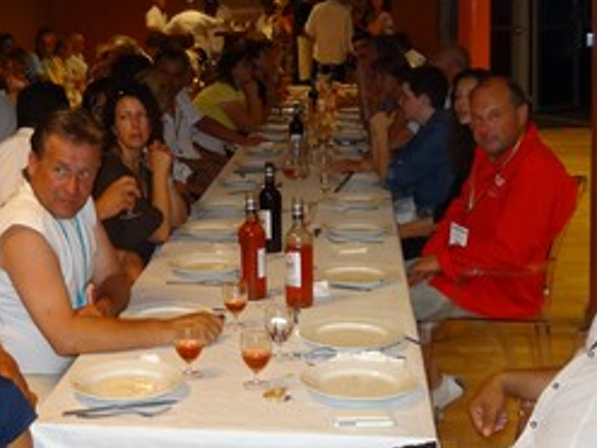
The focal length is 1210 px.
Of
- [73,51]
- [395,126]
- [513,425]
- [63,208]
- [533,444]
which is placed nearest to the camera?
[533,444]

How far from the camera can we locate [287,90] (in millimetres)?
12150

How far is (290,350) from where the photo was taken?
9.08 feet

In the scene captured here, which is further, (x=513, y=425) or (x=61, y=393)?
(x=513, y=425)

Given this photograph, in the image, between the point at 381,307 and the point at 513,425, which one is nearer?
the point at 381,307

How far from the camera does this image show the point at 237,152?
717cm

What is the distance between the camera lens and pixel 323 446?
223 cm

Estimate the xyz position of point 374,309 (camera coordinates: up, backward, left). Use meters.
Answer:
(-0.22, -3.20, -0.19)

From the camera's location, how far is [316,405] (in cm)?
239

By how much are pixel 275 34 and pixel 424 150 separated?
8.56m

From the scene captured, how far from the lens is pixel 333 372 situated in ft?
8.30

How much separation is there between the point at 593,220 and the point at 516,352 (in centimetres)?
117

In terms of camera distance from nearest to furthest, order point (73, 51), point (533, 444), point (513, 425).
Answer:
point (533, 444)
point (513, 425)
point (73, 51)

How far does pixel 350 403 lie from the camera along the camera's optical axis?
2381mm

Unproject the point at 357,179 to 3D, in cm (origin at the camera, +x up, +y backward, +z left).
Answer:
(21, -591, -28)

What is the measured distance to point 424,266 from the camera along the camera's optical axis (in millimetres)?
4465

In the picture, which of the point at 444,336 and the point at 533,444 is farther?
the point at 444,336

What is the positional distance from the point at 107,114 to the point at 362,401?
2.46 m

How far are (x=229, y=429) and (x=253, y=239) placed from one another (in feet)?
3.26

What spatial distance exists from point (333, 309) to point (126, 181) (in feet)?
2.88

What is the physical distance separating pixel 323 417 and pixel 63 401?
527 mm

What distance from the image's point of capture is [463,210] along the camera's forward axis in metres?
4.66

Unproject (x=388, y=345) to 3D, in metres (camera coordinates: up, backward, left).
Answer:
(-0.27, -2.77, -0.20)
